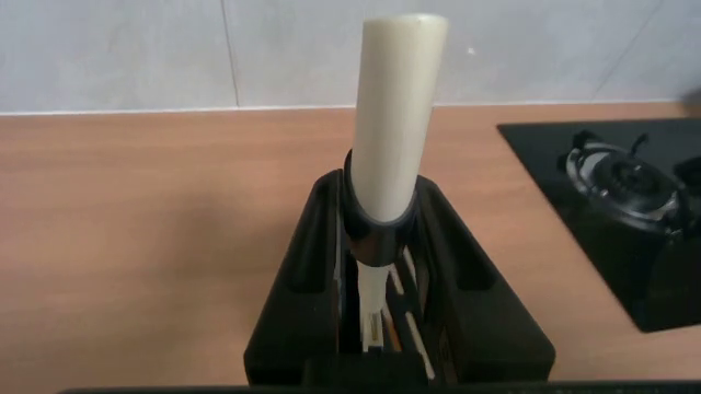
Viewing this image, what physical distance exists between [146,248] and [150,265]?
1.04 inches

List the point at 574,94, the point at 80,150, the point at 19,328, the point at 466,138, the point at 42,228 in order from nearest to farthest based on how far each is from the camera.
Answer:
1. the point at 19,328
2. the point at 42,228
3. the point at 80,150
4. the point at 466,138
5. the point at 574,94

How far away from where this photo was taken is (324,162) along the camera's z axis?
59.0cm

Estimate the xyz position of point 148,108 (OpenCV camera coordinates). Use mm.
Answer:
(-370, -170, 641)

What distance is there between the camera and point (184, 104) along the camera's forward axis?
65.3 centimetres

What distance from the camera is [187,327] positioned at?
0.388 meters

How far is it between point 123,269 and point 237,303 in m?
0.146

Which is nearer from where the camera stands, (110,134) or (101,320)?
(101,320)

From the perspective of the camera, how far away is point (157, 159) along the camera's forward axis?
0.549 m

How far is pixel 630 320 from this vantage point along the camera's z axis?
0.385 metres

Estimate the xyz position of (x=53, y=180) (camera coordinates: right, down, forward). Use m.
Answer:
(-0.424, -0.030, 0.495)

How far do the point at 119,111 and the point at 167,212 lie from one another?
280 mm

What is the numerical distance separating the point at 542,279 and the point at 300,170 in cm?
38.1

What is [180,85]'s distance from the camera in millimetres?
634

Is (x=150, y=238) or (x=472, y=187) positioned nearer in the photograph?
(x=150, y=238)

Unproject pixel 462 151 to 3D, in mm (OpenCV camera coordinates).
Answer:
(199, -88, 624)

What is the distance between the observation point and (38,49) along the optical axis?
54.5 cm

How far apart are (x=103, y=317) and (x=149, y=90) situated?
42.1 centimetres

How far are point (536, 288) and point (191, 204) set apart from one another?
47.9 centimetres

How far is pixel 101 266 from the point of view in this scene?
41.9 centimetres

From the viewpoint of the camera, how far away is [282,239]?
48.1 cm

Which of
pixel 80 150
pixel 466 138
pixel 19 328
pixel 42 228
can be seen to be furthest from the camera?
pixel 466 138

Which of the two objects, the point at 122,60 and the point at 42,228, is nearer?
the point at 42,228
